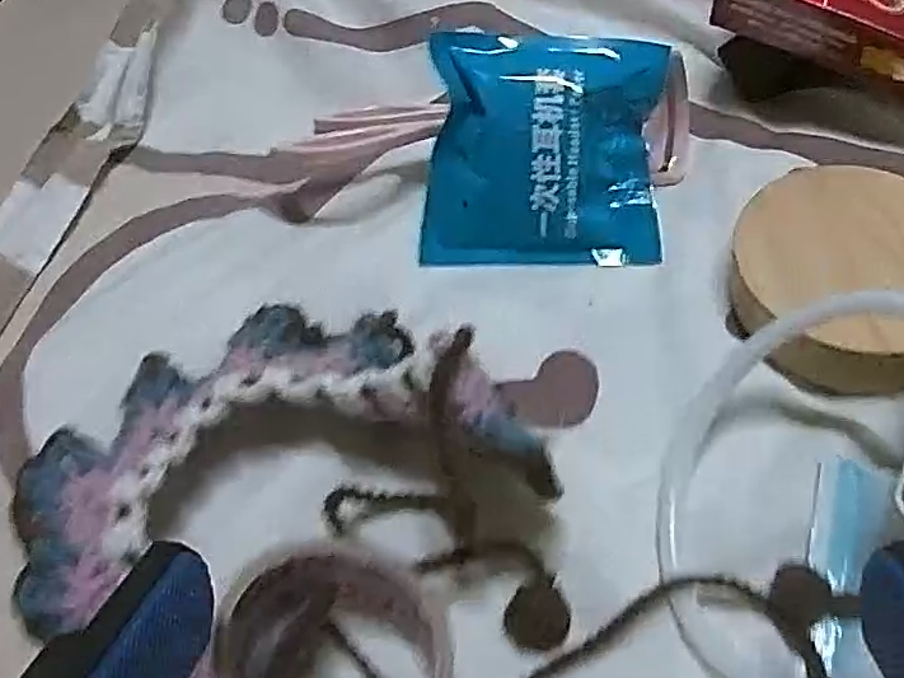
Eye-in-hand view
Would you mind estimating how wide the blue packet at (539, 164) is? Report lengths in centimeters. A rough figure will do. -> Approx. 6 cm.
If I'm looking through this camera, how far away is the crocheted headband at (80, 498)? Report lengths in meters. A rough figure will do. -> Approx. 0.15 m.
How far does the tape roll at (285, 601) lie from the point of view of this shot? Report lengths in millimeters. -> Approx. 136 mm.
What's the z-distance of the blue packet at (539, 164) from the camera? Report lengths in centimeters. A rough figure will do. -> Approx. 20 cm.
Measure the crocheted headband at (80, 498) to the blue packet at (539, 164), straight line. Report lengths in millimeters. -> Approx. 139 mm.
